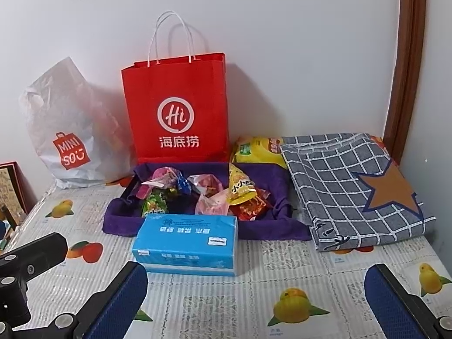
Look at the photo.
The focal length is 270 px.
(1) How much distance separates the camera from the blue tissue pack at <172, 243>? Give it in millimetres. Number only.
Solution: 377
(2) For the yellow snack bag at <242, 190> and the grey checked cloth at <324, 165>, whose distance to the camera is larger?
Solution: grey checked cloth
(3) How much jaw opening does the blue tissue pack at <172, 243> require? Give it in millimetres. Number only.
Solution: 93
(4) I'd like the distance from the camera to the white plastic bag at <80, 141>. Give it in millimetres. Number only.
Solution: 523
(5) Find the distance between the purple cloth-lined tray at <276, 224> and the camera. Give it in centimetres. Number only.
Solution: 45.4
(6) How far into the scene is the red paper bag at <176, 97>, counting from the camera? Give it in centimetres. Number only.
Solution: 53.6
